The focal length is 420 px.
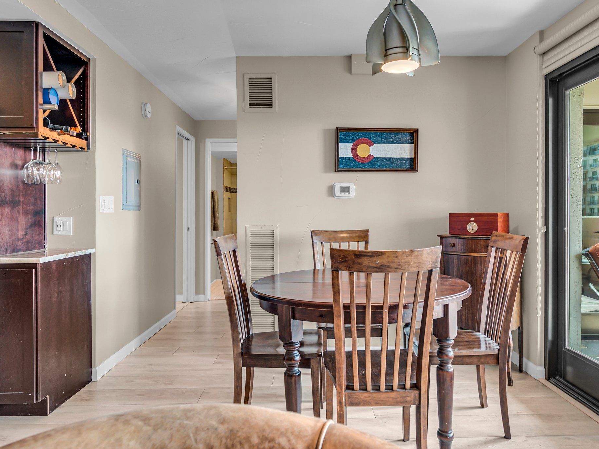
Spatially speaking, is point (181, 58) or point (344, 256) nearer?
point (344, 256)

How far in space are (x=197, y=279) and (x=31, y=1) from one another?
371 centimetres

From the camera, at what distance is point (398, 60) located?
1.73m

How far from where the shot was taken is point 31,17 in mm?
2311

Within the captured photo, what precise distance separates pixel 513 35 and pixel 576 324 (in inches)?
78.2

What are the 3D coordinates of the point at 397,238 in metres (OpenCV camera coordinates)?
(0.79, 0.11, 3.34)

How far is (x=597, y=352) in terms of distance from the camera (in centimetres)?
240

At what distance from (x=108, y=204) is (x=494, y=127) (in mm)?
2974

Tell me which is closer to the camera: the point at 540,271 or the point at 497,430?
the point at 497,430

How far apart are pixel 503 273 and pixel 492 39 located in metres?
1.80

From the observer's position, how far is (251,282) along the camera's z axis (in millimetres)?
3379

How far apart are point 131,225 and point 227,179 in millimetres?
4583

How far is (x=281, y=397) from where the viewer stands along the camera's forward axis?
101 inches

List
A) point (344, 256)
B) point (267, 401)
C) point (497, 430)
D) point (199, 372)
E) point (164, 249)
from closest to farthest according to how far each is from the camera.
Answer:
point (344, 256) → point (497, 430) → point (267, 401) → point (199, 372) → point (164, 249)

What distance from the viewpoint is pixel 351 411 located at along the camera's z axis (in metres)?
2.38

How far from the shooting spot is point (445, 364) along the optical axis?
1.72m

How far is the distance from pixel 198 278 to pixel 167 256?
3.65ft

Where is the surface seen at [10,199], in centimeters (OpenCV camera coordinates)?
(-167, -14, 250)

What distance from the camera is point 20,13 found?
2.29m

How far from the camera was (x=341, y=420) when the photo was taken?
5.25ft

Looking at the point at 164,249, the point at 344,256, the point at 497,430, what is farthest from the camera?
the point at 164,249

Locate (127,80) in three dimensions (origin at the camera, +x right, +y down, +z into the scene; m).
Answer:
(-1.37, -1.14, 3.42)

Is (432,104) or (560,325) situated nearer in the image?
(560,325)
